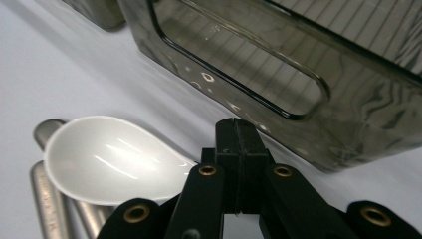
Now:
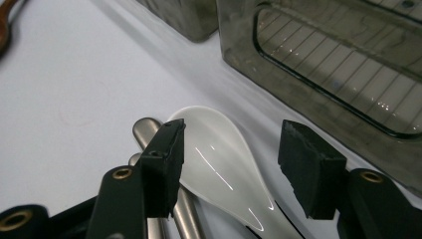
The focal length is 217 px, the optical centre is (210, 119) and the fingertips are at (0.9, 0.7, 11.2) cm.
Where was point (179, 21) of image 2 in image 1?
[86, 8]
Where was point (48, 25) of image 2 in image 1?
out of view
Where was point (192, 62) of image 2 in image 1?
[106, 53]
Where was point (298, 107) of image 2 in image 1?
[216, 96]
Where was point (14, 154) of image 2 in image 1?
out of view
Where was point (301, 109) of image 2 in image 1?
[218, 97]
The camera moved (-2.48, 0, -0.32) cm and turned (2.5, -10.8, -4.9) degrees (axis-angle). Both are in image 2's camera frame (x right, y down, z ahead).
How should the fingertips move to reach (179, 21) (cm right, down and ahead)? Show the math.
In image 1: (86, 8)
Lens distortion: small
Without the rotation = (86, 8) rotated by (-2.5, 10.8, 4.9) degrees = (146, 20)
Parallax in x = 146 - 179 = -33 px
Pixels from centre = 146 - 210 = -64 px
Depth = (focal length · move right - pixels from centre · move ahead) / parallax = (217 · (-2.48) - (-64) · (-0.32)) / (-33) = (-538.16 - 20.48) / (-33) = -558.64 / (-33) = 16.9 cm
Right of the camera = (x - centre x) · depth / focal length = (179 - 210) · 16.9 / 217 = -2.4 cm
Down from the camera = (y - centre y) · depth / focal length = (21 - 119) · 16.9 / 217 = -7.6 cm
From the fingertips = (right, down, depth) - fingertips = (-2.4, -7.6, 16.9) - (0.9, 0.7, 11.2) = (-3.3, -8.3, 5.7) cm
Between the fingers? no
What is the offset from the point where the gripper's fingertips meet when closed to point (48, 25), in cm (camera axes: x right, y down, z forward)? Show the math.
In image 1: out of view, so can't triangulate
Depth by eye ≈ 20.8 cm
Right of the camera ≈ -15.7 cm
Down from the camera ≈ -9.1 cm
From the fingertips = (right, down, depth) - fingertips = (-15.7, -9.1, 20.8) - (0.9, 0.7, 11.2) = (-16.6, -9.8, 9.6) cm
Between the fingers? no
